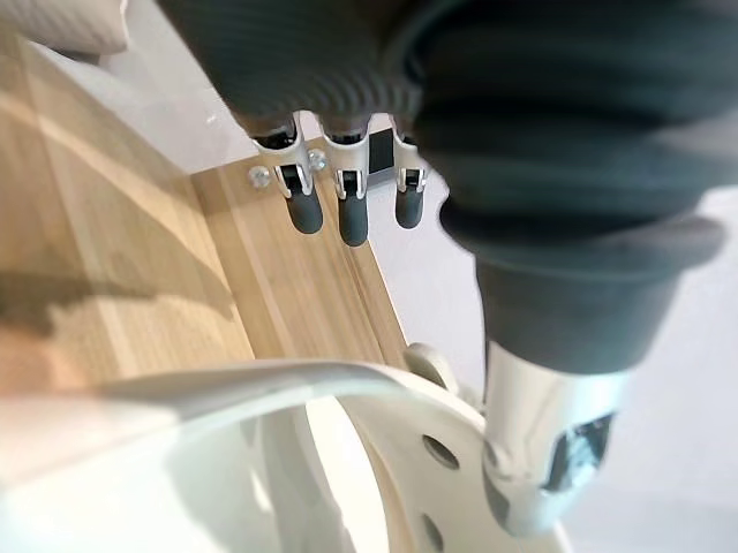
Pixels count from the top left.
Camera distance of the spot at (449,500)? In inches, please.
About 4.2 in from the camera.
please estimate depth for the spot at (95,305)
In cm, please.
Approximately 7.3 cm.
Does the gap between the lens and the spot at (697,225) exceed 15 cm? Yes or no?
No.
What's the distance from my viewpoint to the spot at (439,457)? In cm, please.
10.0 cm, roughly.
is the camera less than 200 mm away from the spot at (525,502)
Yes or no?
Yes.
